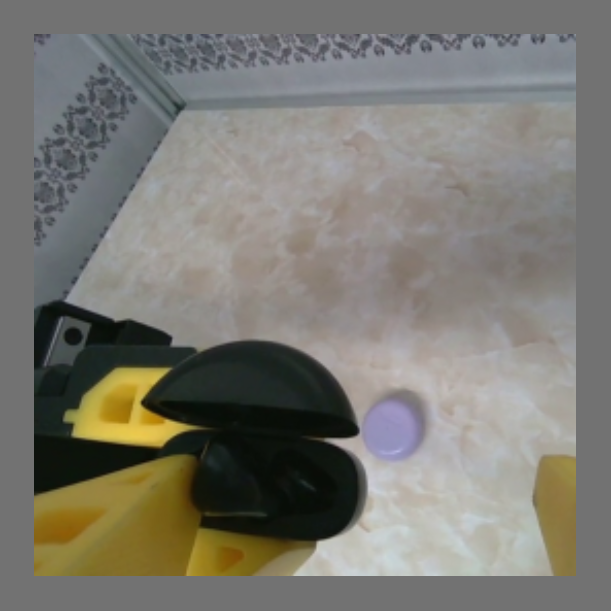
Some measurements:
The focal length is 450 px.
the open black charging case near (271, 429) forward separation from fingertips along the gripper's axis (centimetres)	1.1
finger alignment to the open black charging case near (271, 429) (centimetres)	2.2 left / 0.4 up
